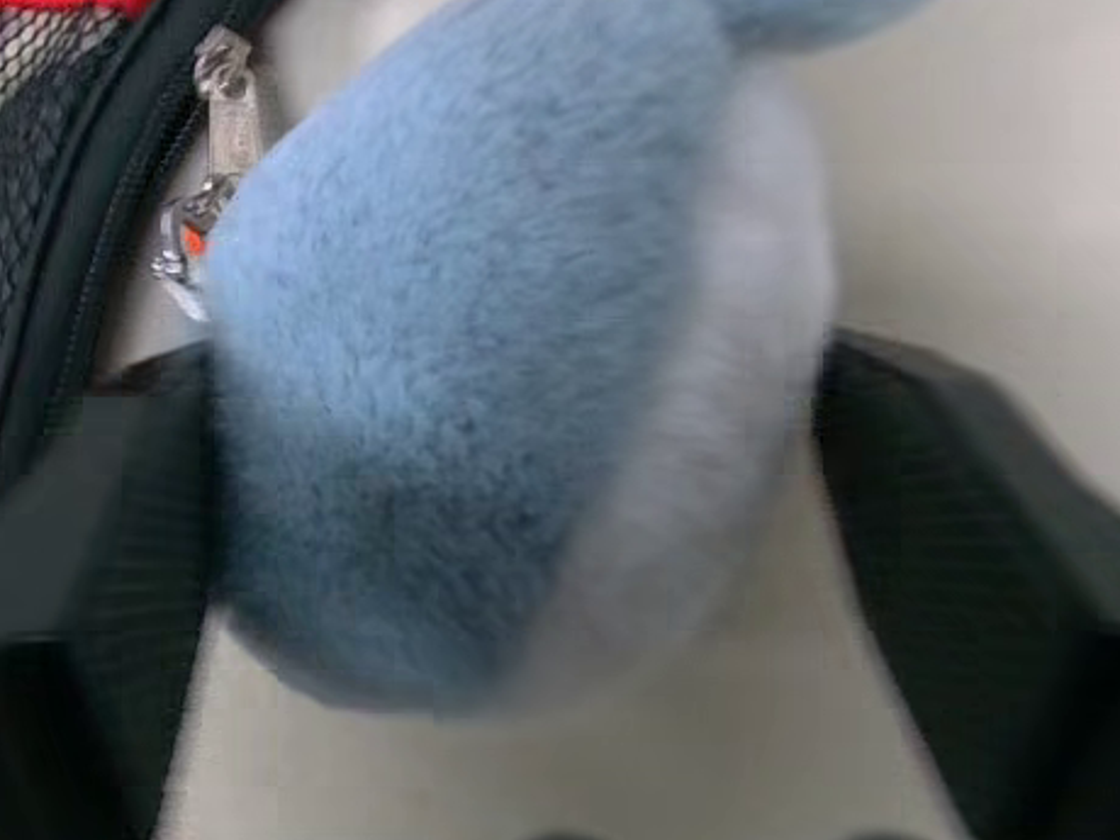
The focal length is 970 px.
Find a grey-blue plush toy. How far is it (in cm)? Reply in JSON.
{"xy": [522, 286], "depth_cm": 7.4}
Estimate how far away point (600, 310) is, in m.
0.074
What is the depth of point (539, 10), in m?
0.082
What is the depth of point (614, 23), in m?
0.079
